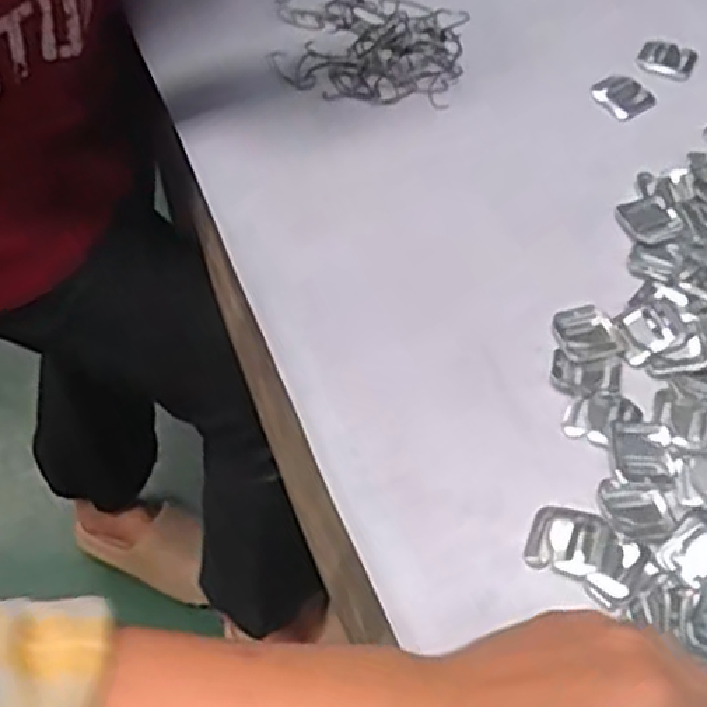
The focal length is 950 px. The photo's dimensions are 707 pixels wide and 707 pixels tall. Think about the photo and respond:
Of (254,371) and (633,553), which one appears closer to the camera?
(633,553)

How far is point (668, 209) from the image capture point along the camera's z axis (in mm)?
544

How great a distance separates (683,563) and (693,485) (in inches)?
1.70

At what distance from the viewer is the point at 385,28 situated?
2.120ft

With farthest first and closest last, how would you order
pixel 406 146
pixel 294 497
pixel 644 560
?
pixel 406 146
pixel 294 497
pixel 644 560

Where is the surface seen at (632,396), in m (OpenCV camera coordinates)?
(0.140, 0.022, 0.480)

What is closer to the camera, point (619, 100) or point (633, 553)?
point (633, 553)

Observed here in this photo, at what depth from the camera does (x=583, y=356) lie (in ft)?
1.615

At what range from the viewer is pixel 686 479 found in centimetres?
44.9

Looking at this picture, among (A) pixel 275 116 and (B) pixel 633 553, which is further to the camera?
(A) pixel 275 116

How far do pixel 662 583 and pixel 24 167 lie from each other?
44.6cm

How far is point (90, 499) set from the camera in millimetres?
1189

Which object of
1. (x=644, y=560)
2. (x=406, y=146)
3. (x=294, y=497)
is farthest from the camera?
(x=406, y=146)

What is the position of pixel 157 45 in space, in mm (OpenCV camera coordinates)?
(-130, -205, 629)

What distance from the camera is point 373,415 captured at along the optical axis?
0.479m

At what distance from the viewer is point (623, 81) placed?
60.7cm

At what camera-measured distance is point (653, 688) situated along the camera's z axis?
12.02 inches

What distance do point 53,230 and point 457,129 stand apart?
0.267m

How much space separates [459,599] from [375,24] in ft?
1.329

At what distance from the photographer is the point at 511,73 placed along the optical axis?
618mm

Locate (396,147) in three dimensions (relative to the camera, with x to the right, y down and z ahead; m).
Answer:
(0.027, -0.126, 0.582)

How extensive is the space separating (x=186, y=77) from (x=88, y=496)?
70.9cm

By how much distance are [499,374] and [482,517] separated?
82 mm
